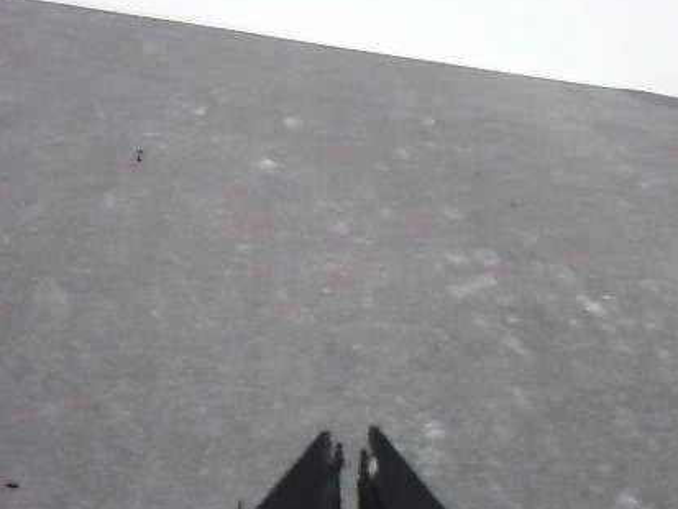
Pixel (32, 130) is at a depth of 459 millimeters.
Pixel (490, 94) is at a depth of 683 millimeters.
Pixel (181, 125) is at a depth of 505 millimeters.
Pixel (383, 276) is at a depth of 388 millimeters.
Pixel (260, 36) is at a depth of 705 millimeters.
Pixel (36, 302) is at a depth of 322 millimeters.
